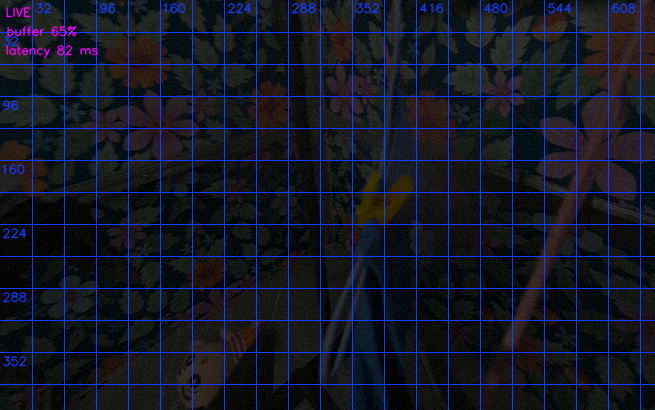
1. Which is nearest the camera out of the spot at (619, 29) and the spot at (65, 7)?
the spot at (619, 29)
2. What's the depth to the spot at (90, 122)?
21.0 inches
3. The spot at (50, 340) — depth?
25.5 inches
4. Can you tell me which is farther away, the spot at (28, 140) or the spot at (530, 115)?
the spot at (28, 140)
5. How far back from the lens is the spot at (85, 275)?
25.2 inches
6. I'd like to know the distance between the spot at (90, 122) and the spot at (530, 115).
28.8 inches
